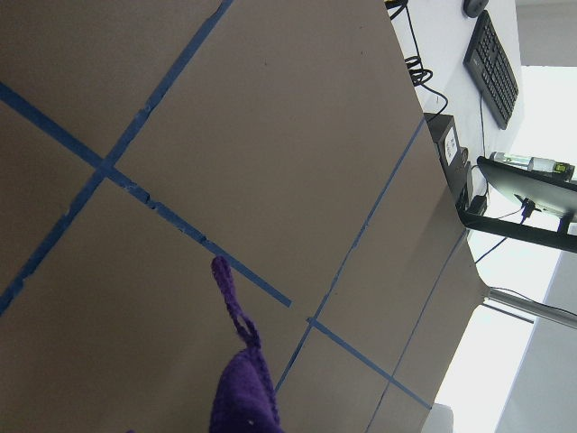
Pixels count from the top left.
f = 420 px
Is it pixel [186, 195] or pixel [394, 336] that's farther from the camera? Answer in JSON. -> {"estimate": "pixel [394, 336]"}
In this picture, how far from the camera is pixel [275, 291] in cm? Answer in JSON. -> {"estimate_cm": 54.4}
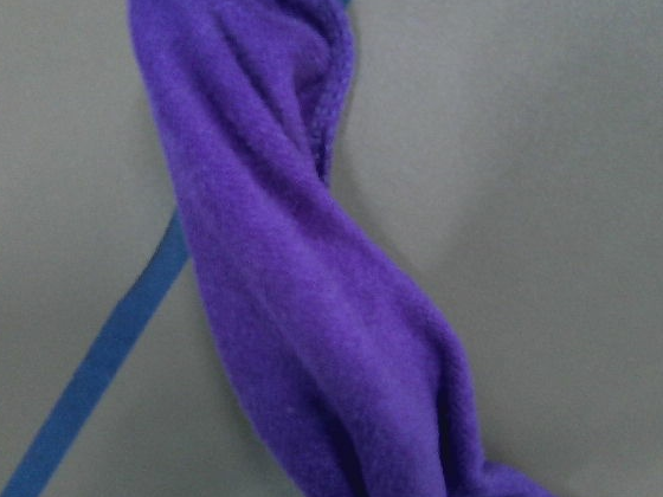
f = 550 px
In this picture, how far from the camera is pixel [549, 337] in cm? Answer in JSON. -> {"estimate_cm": 14.4}
